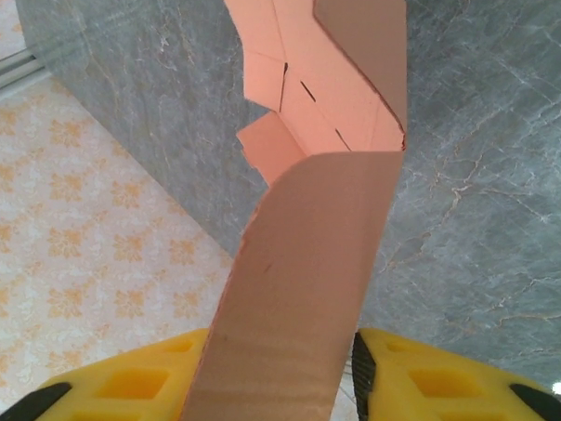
3D dist the spot at pixel 184,322 to the spot at pixel 410,164 (millimetres) = 515
the spot at pixel 512,162 distance to camera (millimetres) = 210
far object the spot at pixel 303,400 vs the spot at pixel 62,193 = spot at pixel 62,193
front-most of the spot at pixel 435,391, the spot at pixel 453,325 = spot at pixel 435,391
the spot at pixel 410,164 camera distance (millimetres) = 258
measured depth of the spot at pixel 184,322 (millimetres) = 639
